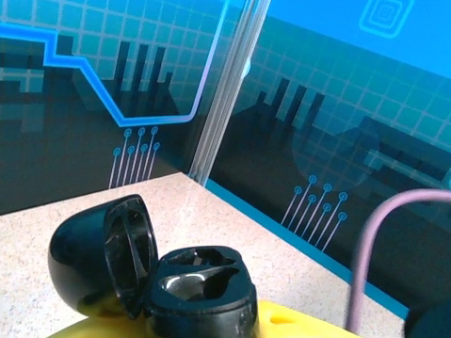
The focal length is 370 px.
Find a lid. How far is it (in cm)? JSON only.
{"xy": [103, 260], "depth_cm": 6.9}
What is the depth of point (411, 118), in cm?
66.2
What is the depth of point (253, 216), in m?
0.876
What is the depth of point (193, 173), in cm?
96.1
